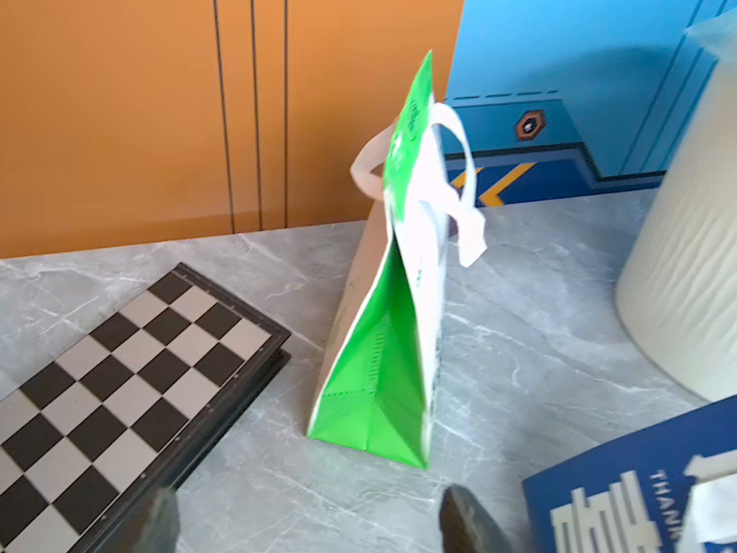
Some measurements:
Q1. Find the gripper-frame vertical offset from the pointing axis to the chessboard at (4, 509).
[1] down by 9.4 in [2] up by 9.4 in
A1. 1

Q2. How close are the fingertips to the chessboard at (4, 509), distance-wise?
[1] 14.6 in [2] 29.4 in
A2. 1

